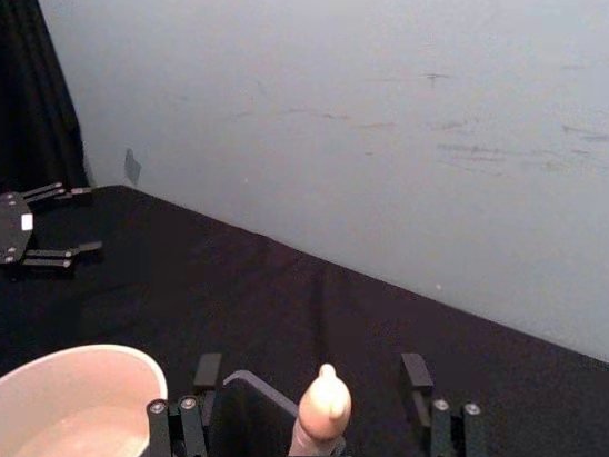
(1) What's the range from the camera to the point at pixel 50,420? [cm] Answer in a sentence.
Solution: Along the camera's viewing axis, the point at pixel 50,420 is 29.7 cm out.
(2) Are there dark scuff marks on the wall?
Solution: Yes, there are several dark scuff marks on the wall.
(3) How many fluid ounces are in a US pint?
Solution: 16 fluid ounces
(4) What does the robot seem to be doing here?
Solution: It seems to be lining up its open gripper to pick up a pale, rounded object from the table.
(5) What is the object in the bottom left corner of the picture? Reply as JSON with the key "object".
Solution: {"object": "pale round bowl or tub"}
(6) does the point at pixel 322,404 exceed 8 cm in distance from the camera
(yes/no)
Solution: yes
